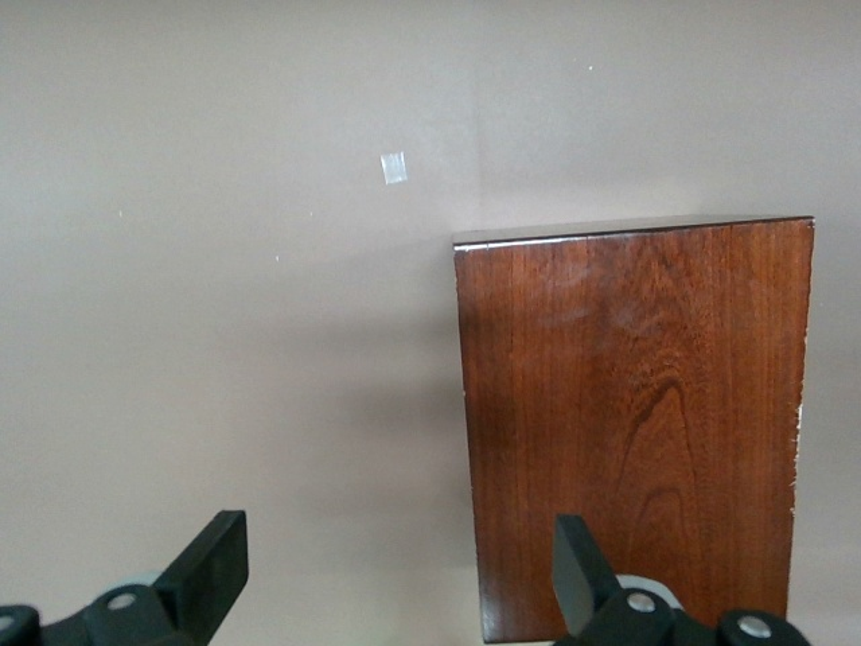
relative position of the block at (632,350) wrt fingertips in gripper coords
Answer in a sentence.
From the current fingertip position, the block is reached by moving 15.7 cm right, 2.6 cm up and 22.5 cm forward.
